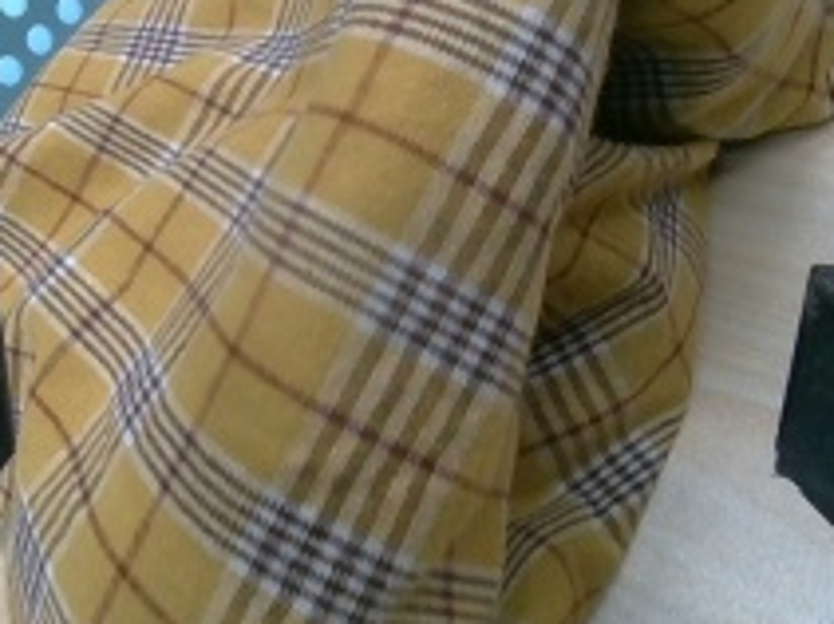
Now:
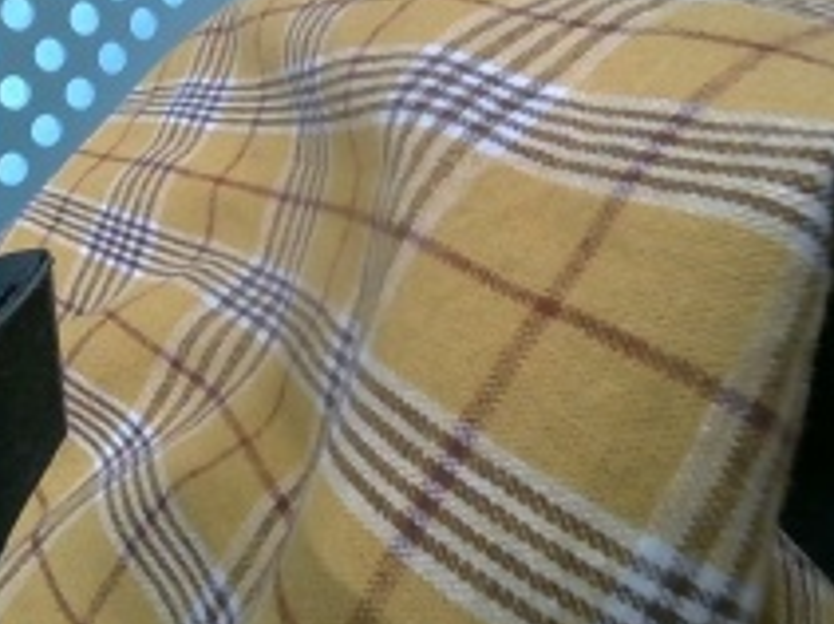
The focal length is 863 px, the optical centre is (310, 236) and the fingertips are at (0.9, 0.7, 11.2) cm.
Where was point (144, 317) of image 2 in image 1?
[184, 74]
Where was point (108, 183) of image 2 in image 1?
[143, 7]
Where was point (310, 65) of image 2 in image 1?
out of view
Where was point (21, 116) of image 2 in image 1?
out of view
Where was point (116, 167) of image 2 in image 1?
out of view
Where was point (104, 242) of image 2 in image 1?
[141, 49]
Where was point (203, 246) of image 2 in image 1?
[225, 35]
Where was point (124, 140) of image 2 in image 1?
out of view
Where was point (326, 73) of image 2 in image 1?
out of view
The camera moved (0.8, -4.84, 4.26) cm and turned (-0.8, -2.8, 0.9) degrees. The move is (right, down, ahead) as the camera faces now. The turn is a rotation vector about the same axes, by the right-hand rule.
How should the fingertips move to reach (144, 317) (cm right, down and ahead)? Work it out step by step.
Match in image 1: (184, 74)
Lens distortion: small
Without the rotation = (184, 74) rotated by (0.8, 2.8, -0.9) degrees = (224, 64)
Shift in y = 64 - 317 = -253 px
Pixels from centre = 64 - 236 = -172 px
Depth = (focal length * move down - pixels from centre * move ahead) / shift = (863 * (-4.84) - (-172) * 4.26) / (-253) = (-4176.92 - (-732.72)) / (-253) = -3444.2 / (-253) = 13.6 cm
Right of the camera = (x - centre x) * depth / focal length = (144 - 310) * 13.6 / 863 = -2.6 cm
Down from the camera = (y - centre y) * depth / focal length = (317 - 236) * 13.6 / 863 = 1.3 cm
From the fingertips = (right, down, depth) - fingertips = (-2.6, 1.3, 13.6) - (0.9, 0.7, 11.2) = (-3.5, 0.6, 2.4) cm
Between the fingers? no
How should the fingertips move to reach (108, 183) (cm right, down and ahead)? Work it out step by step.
Match in image 1: (143, 7)
Lens distortion: small
Without the rotation = (143, 7) rotated by (0.8, 2.8, -0.9) degrees = (182, -2)
Shift in y = -2 - 183 = -185 px
Pixels from centre = -2 - 236 = -238 px
Depth = (focal length * move down - pixels from centre * move ahead) / shift = (863 * (-4.84) - (-238) * 4.26) / (-185) = (-4176.92 - (-1013.88)) / (-185) = -3163.04 / (-185) = 17.1 cm
Right of the camera = (x - centre x) * depth / focal length = (108 - 310) * 17.1 / 863 = -4.0 cm
Down from the camera = (y - centre y) * depth / focal length = (183 - 236) * 17.1 / 863 = -1.1 cm
From the fingertips = (right, down, depth) - fingertips = (-4.0, -1.1, 17.1) - (0.9, 0.7, 11.2) = (-4.9, -1.8, 5.9) cm
Between the fingers? no
